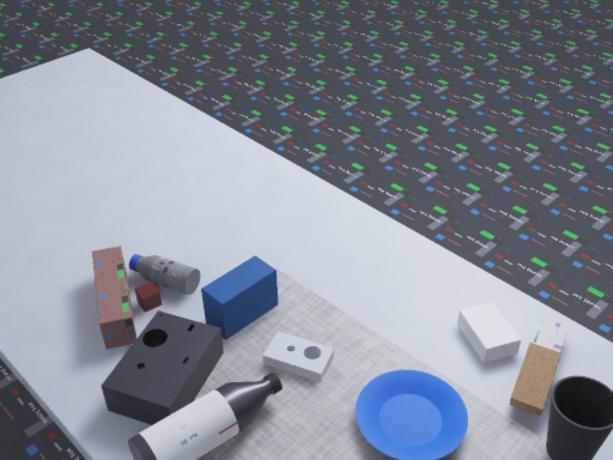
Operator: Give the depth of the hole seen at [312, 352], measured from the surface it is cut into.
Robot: about 17 mm
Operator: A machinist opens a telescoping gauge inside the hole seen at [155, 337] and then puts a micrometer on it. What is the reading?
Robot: about 38 mm
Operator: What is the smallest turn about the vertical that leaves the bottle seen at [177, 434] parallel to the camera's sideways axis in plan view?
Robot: about 38°
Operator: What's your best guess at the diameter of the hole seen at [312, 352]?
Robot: about 28 mm
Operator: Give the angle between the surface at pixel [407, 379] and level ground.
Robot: about 23°
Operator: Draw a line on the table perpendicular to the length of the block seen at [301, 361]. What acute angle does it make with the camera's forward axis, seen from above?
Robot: about 23°
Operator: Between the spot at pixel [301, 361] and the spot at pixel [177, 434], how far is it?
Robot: about 238 mm
